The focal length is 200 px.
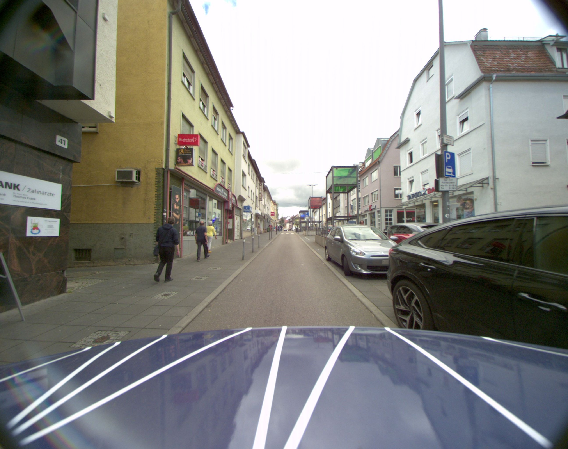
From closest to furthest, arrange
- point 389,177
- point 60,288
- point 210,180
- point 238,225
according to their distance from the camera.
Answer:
point 60,288 < point 210,180 < point 238,225 < point 389,177

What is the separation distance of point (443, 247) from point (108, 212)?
965cm

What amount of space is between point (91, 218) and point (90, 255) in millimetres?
1369

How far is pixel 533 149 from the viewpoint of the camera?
12.2m

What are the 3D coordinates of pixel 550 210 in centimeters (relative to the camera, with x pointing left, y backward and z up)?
(-1593, -1197, 99)

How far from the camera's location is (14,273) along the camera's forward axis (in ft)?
11.2

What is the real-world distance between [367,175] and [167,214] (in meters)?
30.3

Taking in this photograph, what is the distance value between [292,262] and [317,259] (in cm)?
124

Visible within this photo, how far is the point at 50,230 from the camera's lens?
3948 millimetres

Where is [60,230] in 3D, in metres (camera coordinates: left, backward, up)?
(4.63, -4.11, -0.07)

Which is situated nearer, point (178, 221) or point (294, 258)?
point (178, 221)

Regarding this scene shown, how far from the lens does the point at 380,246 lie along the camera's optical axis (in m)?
5.84

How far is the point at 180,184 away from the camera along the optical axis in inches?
337

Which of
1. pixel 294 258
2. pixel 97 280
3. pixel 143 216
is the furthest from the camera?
pixel 294 258

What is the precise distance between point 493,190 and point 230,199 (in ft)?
55.4

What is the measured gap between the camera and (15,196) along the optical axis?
345cm

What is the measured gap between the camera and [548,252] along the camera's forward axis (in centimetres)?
145

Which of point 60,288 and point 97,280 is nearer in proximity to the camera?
point 60,288

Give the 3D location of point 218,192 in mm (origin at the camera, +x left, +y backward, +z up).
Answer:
(4105, -12325, 2139)

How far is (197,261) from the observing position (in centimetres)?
803

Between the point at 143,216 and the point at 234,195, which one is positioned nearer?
the point at 143,216

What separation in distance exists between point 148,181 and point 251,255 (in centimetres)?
580

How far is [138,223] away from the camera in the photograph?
7263 millimetres
